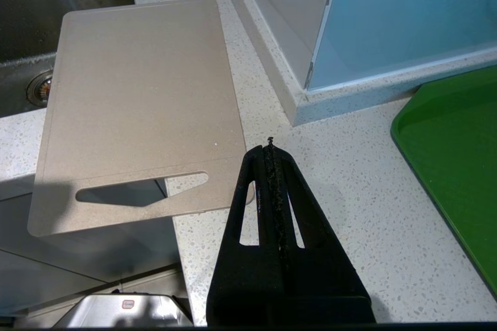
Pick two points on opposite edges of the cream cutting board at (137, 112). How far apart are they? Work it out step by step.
Real span ≈ 24.7 cm
Opposite edges: (44, 126), (236, 99)
Span in pixels = √((236 - 44)² + (126 - 99)²) = 194 px
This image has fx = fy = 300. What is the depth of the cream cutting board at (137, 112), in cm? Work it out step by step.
Depth = focal length · real span / span in pixels = 300 · 24.7 / 194 = 38.2 cm
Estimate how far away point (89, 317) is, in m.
0.829
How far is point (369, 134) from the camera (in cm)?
35.9
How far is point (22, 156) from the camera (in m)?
0.360
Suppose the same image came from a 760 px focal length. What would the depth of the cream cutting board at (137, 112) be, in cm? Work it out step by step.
Depth = focal length · real span / span in pixels = 760 · 24.7 / 194 = 96.8 cm
